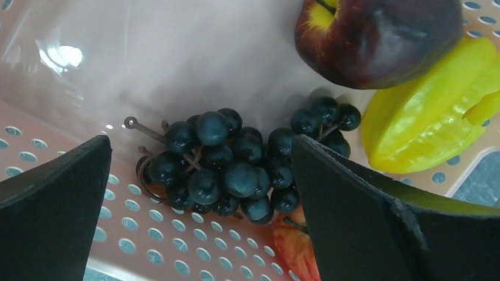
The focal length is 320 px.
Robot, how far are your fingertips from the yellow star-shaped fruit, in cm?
14
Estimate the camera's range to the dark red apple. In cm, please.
14
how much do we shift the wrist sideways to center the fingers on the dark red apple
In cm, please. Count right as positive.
+8
